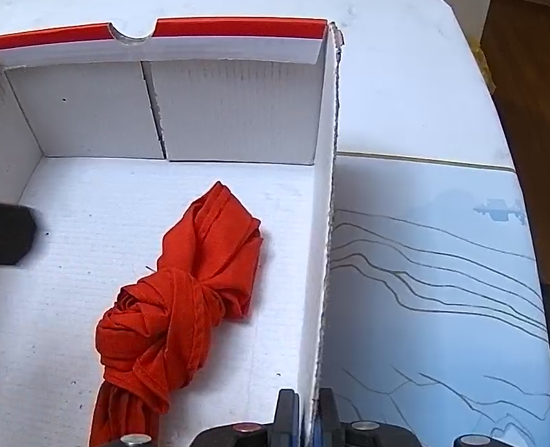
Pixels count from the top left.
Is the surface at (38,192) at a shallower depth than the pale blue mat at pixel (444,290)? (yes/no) No.
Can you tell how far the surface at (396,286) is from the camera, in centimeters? 26.3 centimeters.
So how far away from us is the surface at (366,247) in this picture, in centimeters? 28.0 centimeters.
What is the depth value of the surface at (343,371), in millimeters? 234 millimeters.
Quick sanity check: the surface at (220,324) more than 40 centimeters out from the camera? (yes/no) No.
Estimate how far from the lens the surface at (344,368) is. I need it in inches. 9.3 inches.
